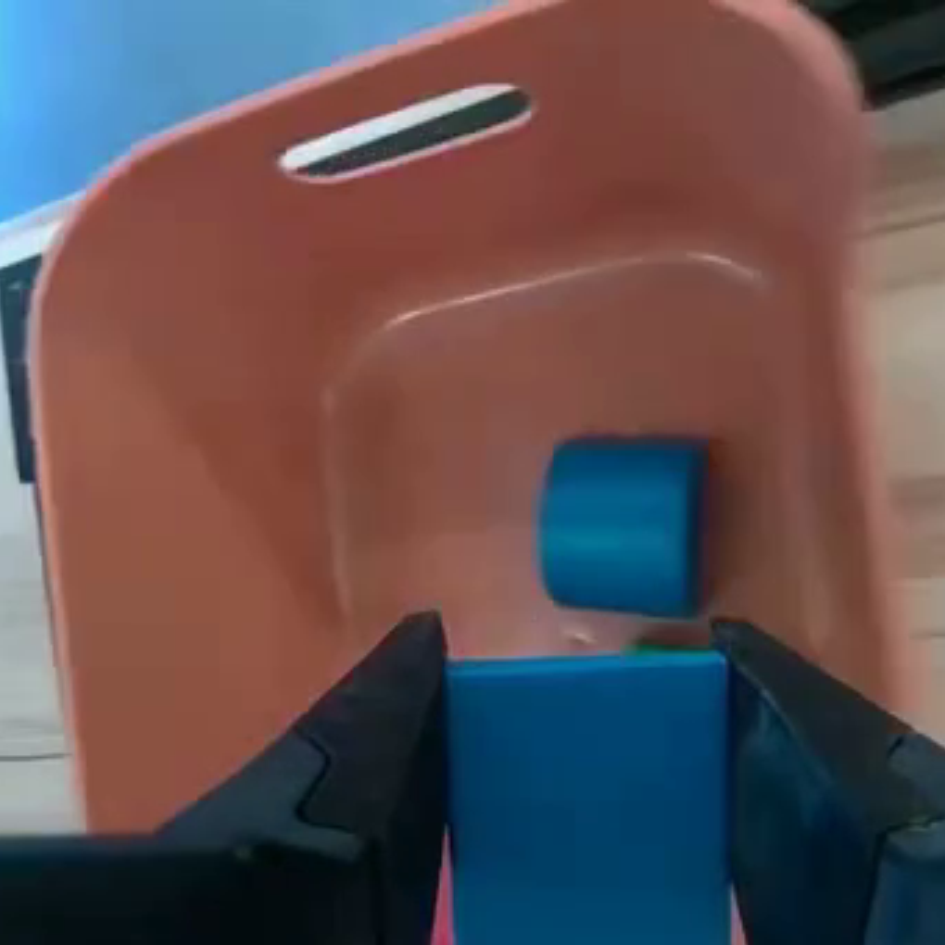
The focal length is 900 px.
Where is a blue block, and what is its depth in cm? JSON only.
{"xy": [587, 735], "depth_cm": 9.0}
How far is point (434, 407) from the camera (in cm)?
21.7
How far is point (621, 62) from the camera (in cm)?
13.3
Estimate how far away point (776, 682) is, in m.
0.086
